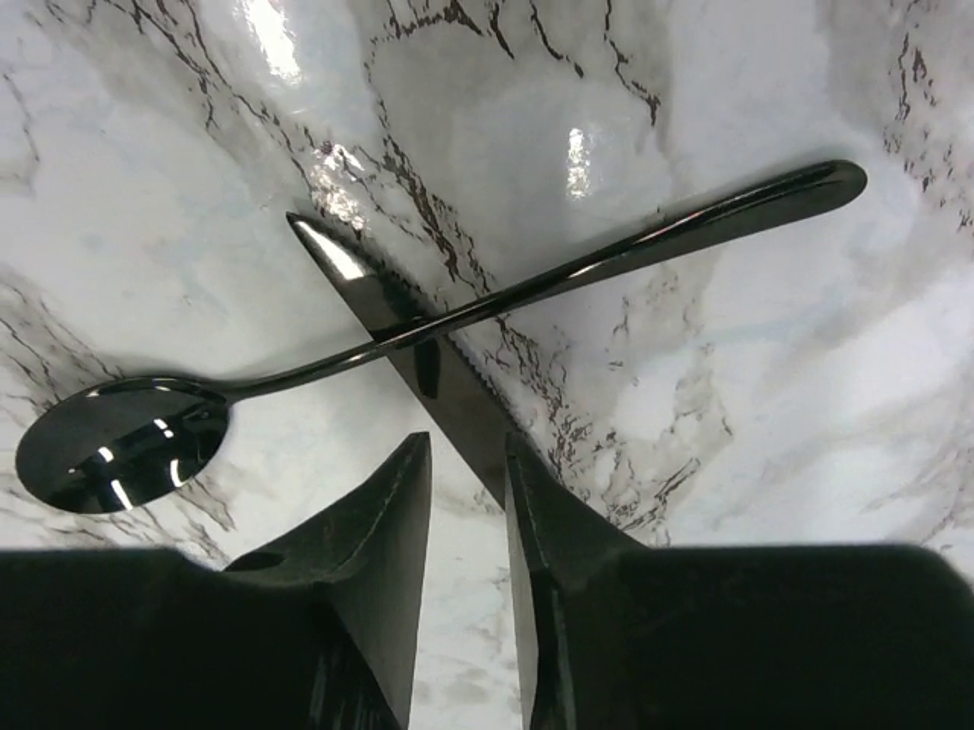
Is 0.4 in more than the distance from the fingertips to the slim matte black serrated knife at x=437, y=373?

no

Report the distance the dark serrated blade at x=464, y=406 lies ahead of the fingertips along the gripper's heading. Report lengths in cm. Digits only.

1.4

